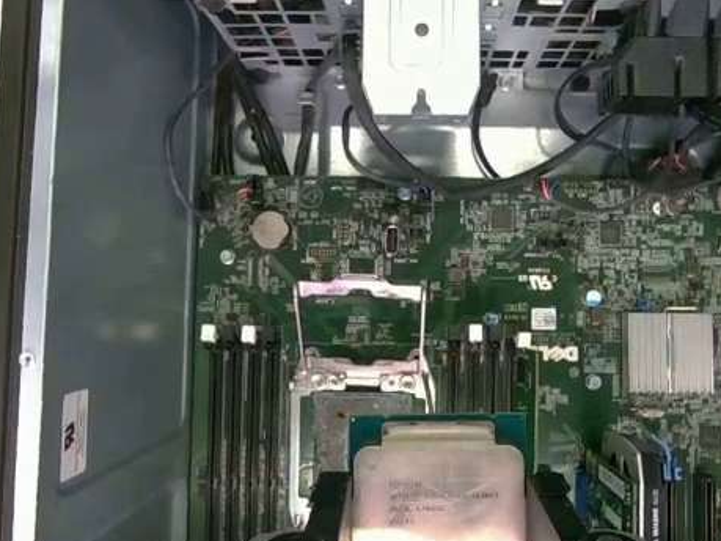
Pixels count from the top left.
For this image, determine the depth of the motherboard at (566,282).
a: 17.8 cm
b: 9.8 cm
c: 32.3 cm
Answer: c
From where this photo was taken, how far away is the spot at pixel (121,73)?
a: 24.9 cm
b: 42.7 cm
c: 14.5 cm
Answer: a
From this vantage point, how far off is the spot at pixel (139,132)?
a: 47.7 cm
b: 84.6 cm
c: 149.9 cm
d: 26.9 cm
Answer: d
